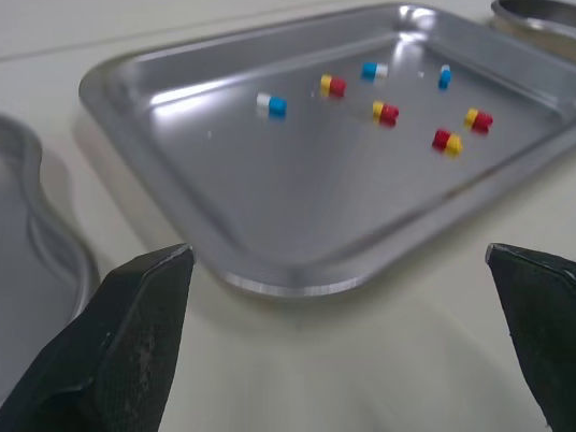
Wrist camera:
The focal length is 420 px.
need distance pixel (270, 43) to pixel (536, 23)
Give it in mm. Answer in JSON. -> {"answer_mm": 303}
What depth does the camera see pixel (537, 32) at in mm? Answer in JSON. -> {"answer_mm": 354}
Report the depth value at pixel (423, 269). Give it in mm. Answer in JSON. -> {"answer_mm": 174}
